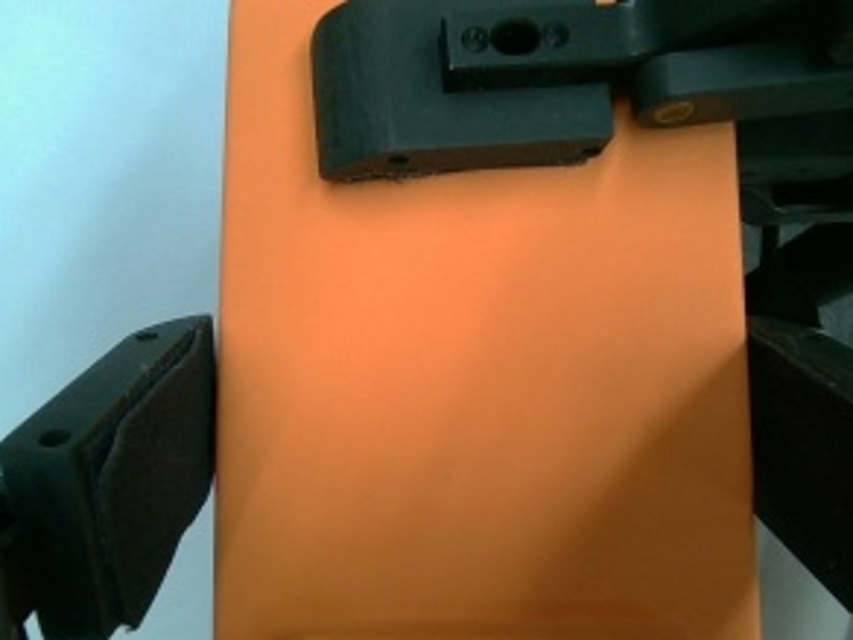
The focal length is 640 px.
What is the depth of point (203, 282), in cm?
20.9
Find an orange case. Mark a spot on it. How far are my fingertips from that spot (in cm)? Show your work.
Where the fingertips would meet: at (486, 362), depth ~ 11.2 cm
Orange case: at (483, 542), depth ~ 8.6 cm
Ahead = object depth - fingertip depth = 8.6 - 11.2 = -2.6 cm
Right of the fingertips ~ -0.3 cm
Down from the fingertips ~ 2.4 cm
Distance = sqrt(ahead**2 + right**2 + down**2) = sqrt((-2.6)**2 + (-0.3)**2 + 2.4**2) = 3.6 cm
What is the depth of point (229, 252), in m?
0.085
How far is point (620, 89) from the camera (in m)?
0.087
